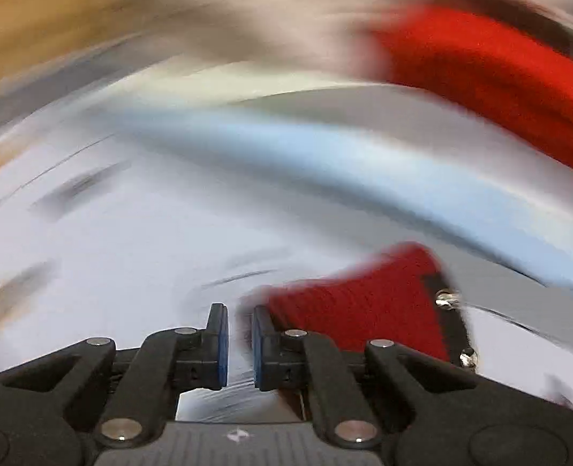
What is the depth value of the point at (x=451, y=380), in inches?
About 3.3 inches from the camera.
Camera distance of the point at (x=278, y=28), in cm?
61.3 centimetres.
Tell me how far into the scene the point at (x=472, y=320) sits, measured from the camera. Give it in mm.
Somewhere near 395 millimetres.
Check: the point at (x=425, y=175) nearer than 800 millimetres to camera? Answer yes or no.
yes
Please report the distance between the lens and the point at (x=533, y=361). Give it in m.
0.363 metres from the camera.
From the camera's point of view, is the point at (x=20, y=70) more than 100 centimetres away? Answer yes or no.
no
